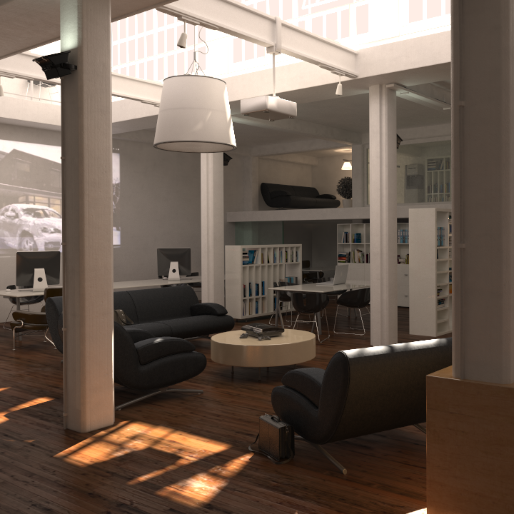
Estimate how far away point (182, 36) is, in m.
8.234
